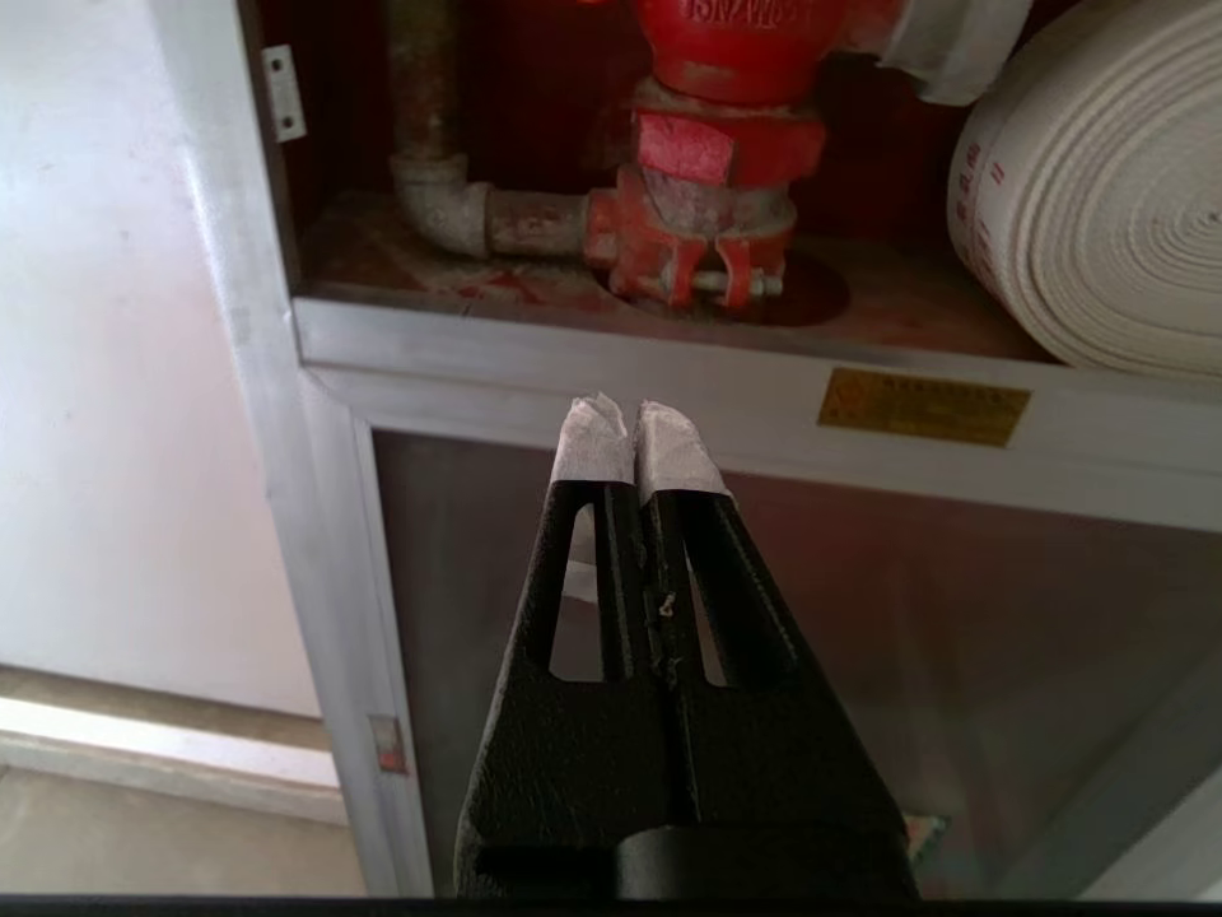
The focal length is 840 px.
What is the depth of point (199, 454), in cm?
80.5
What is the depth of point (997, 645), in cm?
49.9
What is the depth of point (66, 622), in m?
1.036
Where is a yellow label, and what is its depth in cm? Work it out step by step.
Location: (922, 405)
Edge pixels: (824, 395), (1021, 420)
Apparent size = sqrt((1021 - 824)^2 + (420 - 395)^2) = 199 px
Actual size: about 9.3 cm
Distance from the camera = focal length * actual size / apparent size = 840 * 9.3 / 199 = 39.3 cm
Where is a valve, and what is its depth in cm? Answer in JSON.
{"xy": [722, 126], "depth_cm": 37.4}
